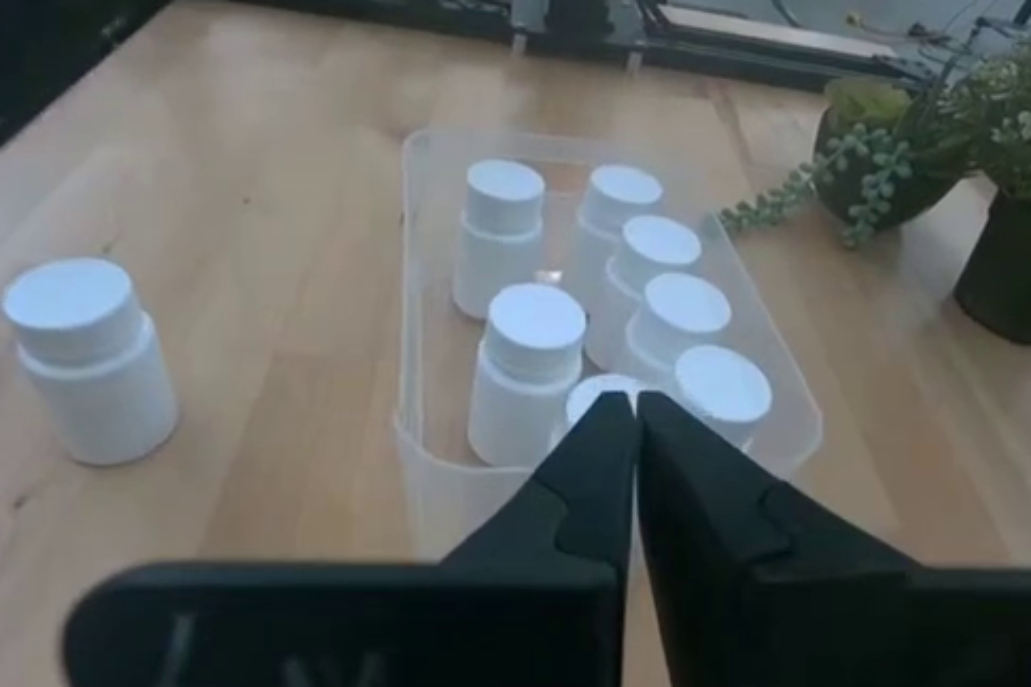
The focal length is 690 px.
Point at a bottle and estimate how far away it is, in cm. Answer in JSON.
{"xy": [85, 331], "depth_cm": 21.6}
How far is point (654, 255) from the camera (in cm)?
29.1
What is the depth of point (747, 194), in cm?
49.9
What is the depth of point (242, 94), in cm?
47.8
